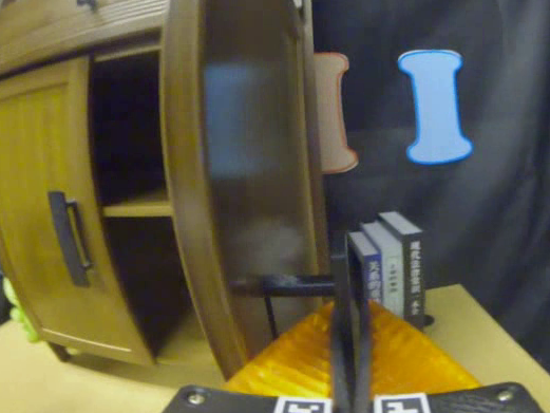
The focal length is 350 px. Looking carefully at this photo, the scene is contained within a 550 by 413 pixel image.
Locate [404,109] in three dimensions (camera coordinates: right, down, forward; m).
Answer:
(0.327, -0.279, 0.779)

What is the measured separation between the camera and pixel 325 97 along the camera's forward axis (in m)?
0.78

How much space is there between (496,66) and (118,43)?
0.93 metres

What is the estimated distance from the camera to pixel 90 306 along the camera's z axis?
471 mm

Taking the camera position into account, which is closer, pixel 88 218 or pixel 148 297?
pixel 88 218

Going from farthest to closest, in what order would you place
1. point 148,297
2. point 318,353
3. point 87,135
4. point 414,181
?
point 414,181
point 148,297
point 87,135
point 318,353

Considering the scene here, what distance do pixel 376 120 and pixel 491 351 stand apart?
2.262 feet

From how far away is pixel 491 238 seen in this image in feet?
2.82

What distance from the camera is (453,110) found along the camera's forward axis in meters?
0.77

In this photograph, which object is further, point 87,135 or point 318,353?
point 87,135

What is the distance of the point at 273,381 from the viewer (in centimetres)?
8.7

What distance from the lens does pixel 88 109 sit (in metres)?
0.39

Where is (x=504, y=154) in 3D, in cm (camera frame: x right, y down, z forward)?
(64.0, -15.1, 78.2)

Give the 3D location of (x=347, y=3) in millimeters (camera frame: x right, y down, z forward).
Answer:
(160, -578, 696)

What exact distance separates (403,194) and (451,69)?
415mm

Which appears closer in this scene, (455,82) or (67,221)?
(67,221)

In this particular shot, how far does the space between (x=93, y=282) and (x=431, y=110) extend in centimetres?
86.8

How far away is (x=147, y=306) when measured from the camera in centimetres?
60.4

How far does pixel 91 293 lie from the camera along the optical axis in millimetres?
464

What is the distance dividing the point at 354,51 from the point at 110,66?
593 millimetres

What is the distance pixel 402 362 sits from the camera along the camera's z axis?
86 millimetres

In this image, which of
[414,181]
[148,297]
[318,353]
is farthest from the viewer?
[414,181]

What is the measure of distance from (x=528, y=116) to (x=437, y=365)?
998 mm
